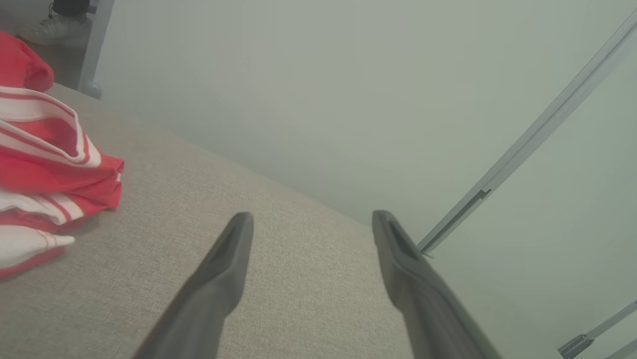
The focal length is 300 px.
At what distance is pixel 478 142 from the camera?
0.78 m

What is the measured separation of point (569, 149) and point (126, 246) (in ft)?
3.35

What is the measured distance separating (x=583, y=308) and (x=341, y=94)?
125.5 centimetres

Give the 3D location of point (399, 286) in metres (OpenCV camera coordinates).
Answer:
(0.021, 0.028, 0.077)

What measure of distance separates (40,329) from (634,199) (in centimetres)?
133.5

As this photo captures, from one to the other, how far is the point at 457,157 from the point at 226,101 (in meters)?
0.60

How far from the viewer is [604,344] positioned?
3.671 feet

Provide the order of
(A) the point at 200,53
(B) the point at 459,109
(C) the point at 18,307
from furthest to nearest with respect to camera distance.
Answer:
(B) the point at 459,109, (A) the point at 200,53, (C) the point at 18,307

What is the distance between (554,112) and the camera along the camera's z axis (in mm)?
760

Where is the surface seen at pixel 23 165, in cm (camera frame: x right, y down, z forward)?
(-18.9, -0.9, 18.6)

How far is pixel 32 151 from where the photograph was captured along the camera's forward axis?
0.19m

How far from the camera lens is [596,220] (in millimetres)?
907

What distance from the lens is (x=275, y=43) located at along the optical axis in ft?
2.13

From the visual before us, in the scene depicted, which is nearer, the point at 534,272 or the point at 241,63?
the point at 241,63

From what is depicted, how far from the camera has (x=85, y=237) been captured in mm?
215

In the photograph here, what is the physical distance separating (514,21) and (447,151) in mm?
313

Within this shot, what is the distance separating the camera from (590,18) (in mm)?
664

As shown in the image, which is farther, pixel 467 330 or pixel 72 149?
pixel 72 149

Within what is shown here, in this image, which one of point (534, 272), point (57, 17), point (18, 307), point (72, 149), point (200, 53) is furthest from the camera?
point (57, 17)

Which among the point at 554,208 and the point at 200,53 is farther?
the point at 554,208

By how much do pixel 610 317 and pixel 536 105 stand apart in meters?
1.04

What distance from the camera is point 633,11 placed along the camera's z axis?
65.9cm

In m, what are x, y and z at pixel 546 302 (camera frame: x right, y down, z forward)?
(0.848, 0.455, 1.066)
